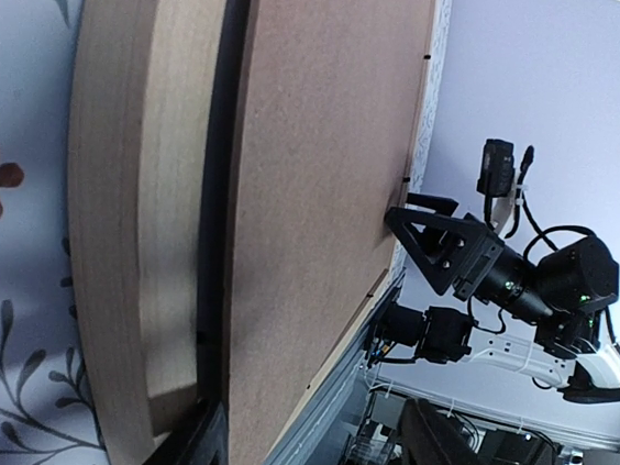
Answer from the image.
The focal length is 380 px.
<question>Which one's nearer, the point at (67, 96) or the point at (482, 214)?</question>
<answer>point at (67, 96)</answer>
<question>Determine the distance from the point at (67, 96) to the point at (318, 241). (in centimetres) A rough figure will do. Leave out the unit.</question>
<answer>12</answer>
<question>Which has the larger distance to the camera, the point at (318, 241) or the point at (384, 306)?</question>
<answer>point at (384, 306)</answer>
